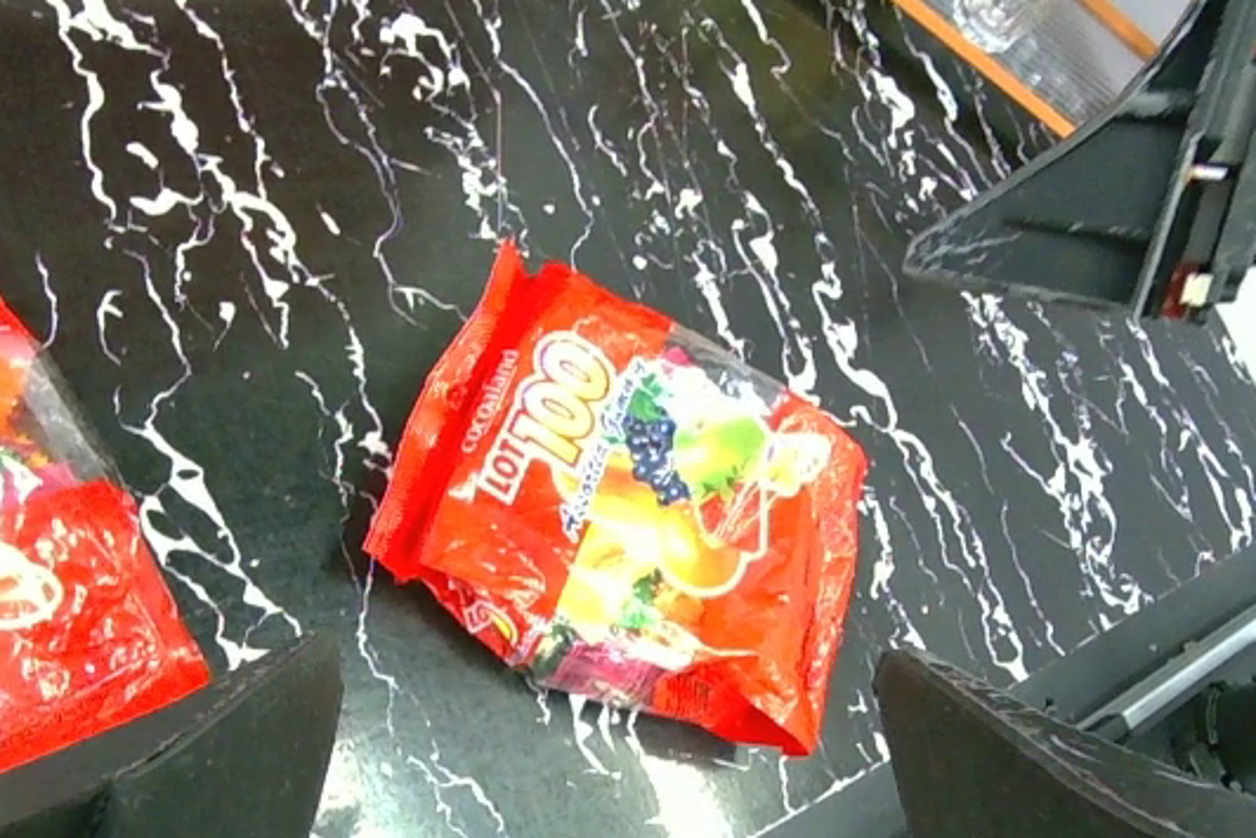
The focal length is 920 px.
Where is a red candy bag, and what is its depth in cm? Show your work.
Position in the image: (619, 503)
Endpoints: (416, 407), (841, 619)
Apparent span = √((841 − 416)² + (619 − 407)²) = 475 px
True span ≈ 17.6 cm
Distance from the camera = focal length × true span / apparent span = 920 × 17.6 / 475 = 34.1 cm
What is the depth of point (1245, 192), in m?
0.280
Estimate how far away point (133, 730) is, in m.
0.093
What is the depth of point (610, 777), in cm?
35.2
